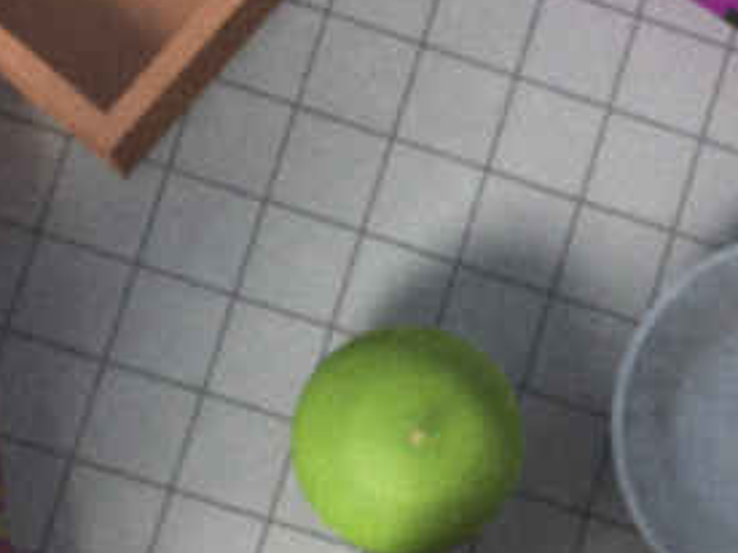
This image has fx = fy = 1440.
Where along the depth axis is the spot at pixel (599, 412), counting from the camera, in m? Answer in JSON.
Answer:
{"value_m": 0.468}
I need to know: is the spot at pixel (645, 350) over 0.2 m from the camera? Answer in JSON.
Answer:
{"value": true}
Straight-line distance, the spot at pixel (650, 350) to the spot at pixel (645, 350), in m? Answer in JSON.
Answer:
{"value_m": 0.004}
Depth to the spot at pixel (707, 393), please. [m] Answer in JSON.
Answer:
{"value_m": 0.467}
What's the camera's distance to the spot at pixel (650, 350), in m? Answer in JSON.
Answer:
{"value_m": 0.452}
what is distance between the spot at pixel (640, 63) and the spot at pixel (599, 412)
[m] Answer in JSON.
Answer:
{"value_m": 0.118}
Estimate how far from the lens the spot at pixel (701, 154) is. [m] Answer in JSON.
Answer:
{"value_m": 0.482}
